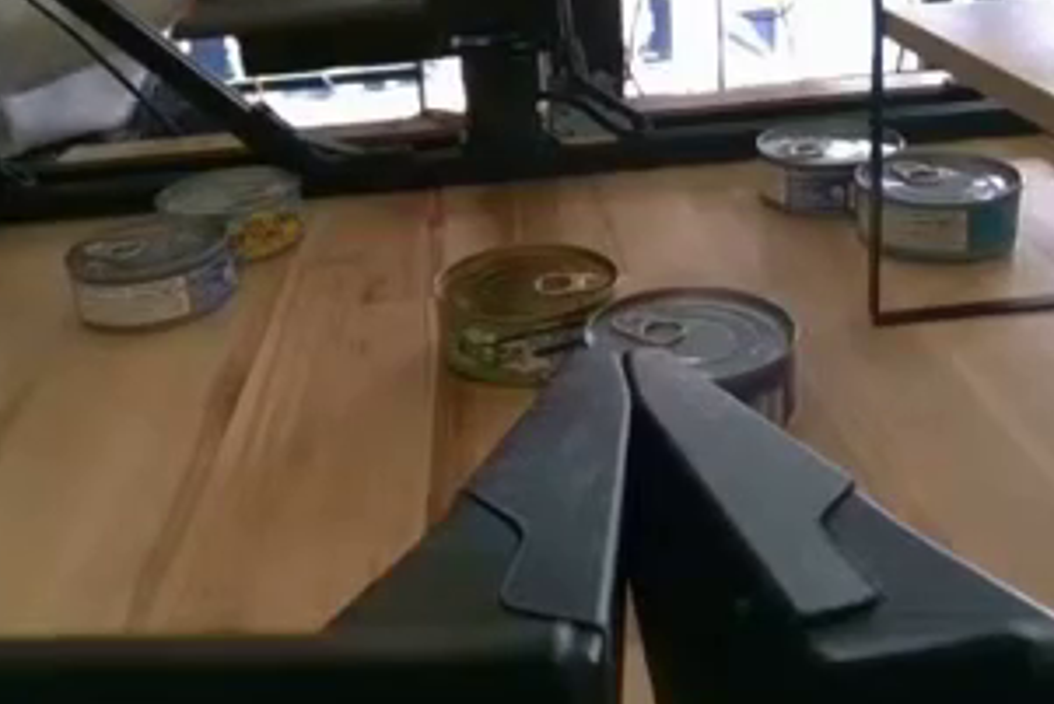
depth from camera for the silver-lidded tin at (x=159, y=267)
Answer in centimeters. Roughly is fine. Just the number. 58
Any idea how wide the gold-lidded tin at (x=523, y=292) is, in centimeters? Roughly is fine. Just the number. 7
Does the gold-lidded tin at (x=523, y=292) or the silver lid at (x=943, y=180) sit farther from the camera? silver lid
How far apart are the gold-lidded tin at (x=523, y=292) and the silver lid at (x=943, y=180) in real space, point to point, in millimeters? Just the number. 245
